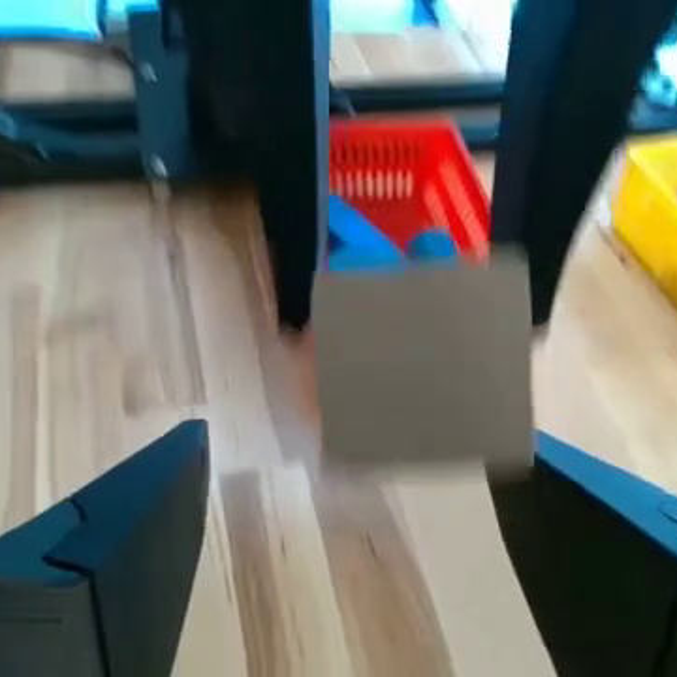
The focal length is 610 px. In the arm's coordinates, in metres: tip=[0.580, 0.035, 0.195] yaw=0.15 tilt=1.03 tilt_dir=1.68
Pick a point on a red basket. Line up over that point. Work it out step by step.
Red basket: pixel (403, 172)
Going straight down, the gripper lands at: (292, 660)
Error right in the picture: about 0.074 m
Error up in the picture: about 0.297 m
Picture right, in the arm's axes = (cos(yaw), sin(yaw)) = (cos(0.15), sin(0.15)) = (0.989, 0.149)
Picture up, in the arm's axes = (-sin(yaw), cos(yaw)) = (-0.149, 0.989)
Move = error right * picture right + error up * picture up = 0.074 * (0.989, 0.149) + 0.297 * (-0.149, 0.989) = (0.029, 0.305) m
New position = tip + move = (0.580, 0.035) + (0.029, 0.305) = (0.609, 0.340) m
Length of the move = sqrt(0.029^2 + 0.305^2) = 0.306 m
Lined up to begin with (within 0.02 m)? 0.306 >= 0.02, so no
